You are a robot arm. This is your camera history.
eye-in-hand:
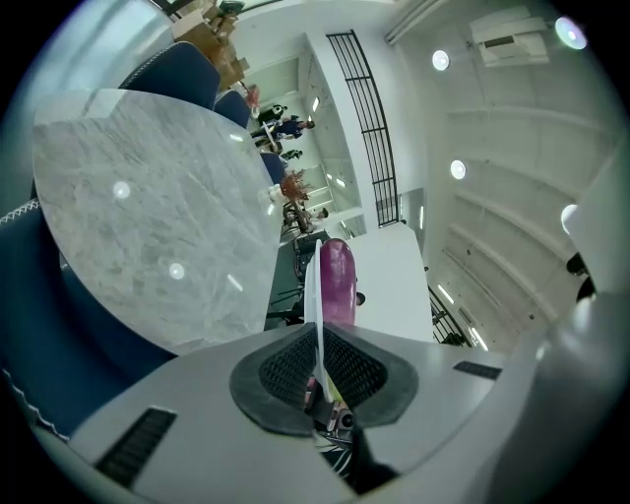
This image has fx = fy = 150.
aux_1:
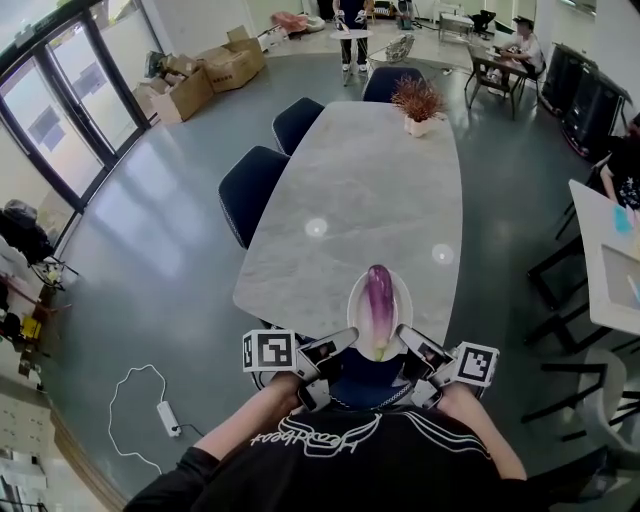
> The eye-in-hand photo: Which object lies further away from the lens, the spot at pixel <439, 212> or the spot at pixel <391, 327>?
spot at pixel <439, 212>
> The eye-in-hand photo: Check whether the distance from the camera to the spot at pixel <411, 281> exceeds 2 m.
Yes.
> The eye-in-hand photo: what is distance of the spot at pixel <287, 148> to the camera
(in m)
6.31
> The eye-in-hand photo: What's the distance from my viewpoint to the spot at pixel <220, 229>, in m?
0.35
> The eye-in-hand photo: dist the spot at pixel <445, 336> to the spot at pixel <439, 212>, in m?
4.46
